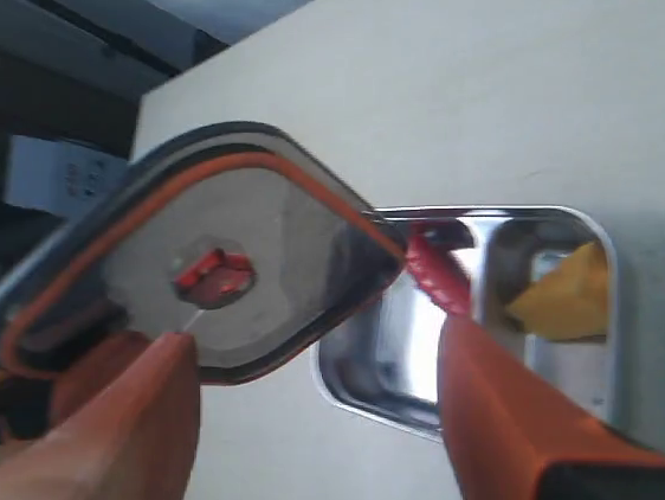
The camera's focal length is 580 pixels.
Depth to the spot at pixel column 533, row 356, please. Report lengths in m. Reply in plain English.
=> Depth: 0.411 m.
How far away from the viewer does the spot at pixel column 373, row 347 sit (m)? Reply in plain English.
=> The camera is 0.503 m from the spot at pixel column 373, row 347.
Please report the distance between the lens and the spot at pixel column 26, row 223. Report lengths in m. Reply in plain English.
=> Estimated at 1.547 m.
How far away from the viewer does the spot at pixel column 544, row 32 sit (m)? Reply in plain English.
=> It's 0.460 m away.
Please tell me the depth of the spot at pixel column 162, row 433 as seen from the camera. Report lengths in m. Reply in plain English.
=> Approximately 0.081 m.
Given the spot at pixel column 578, row 277 and the spot at pixel column 542, row 167, return the one farther from the camera. Reply in plain English.
=> The spot at pixel column 542, row 167 is the farther one.
